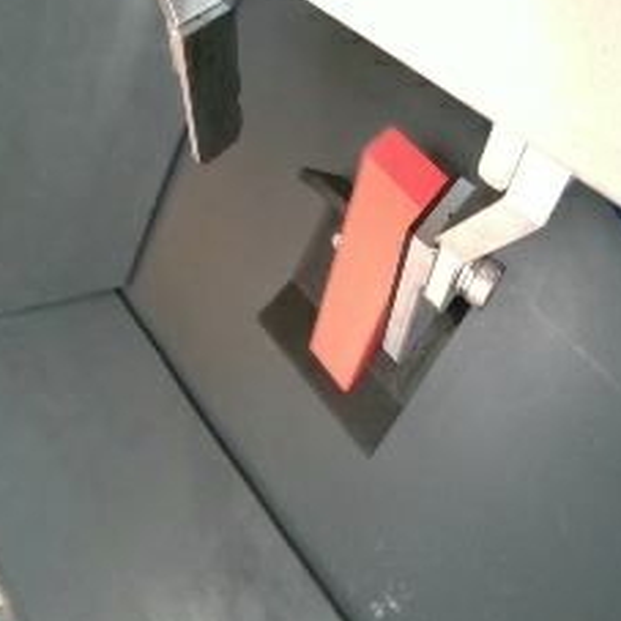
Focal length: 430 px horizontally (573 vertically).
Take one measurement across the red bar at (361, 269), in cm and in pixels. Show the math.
Real span ≈ 14.7 cm
Opposite edges: (323, 363), (413, 146)
Apparent span = √((413 - 323)² + (363 - 146)²) = 235 px
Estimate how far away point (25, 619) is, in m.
0.36
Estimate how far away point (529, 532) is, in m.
0.30
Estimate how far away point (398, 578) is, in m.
0.35
